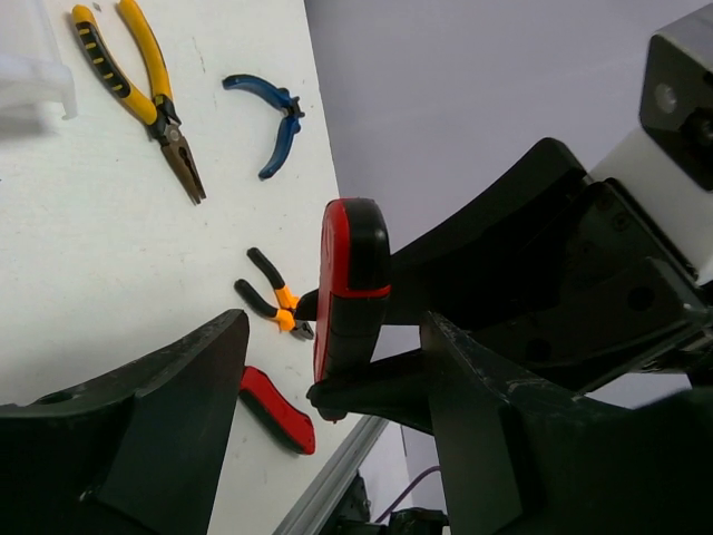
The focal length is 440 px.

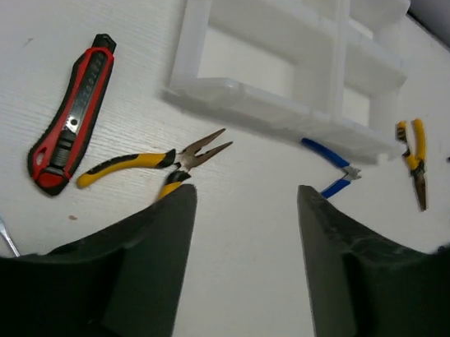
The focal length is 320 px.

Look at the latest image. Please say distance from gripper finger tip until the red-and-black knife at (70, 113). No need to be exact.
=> 222 mm away.
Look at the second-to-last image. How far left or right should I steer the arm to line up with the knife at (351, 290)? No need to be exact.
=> Probably 6 mm right.
